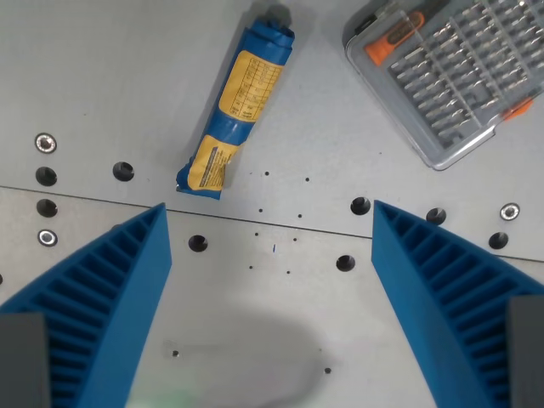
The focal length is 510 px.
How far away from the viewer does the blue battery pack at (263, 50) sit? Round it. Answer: 37 cm.
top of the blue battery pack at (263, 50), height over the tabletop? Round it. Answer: 3 cm.
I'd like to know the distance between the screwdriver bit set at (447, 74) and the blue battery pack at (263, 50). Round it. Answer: 15 cm.
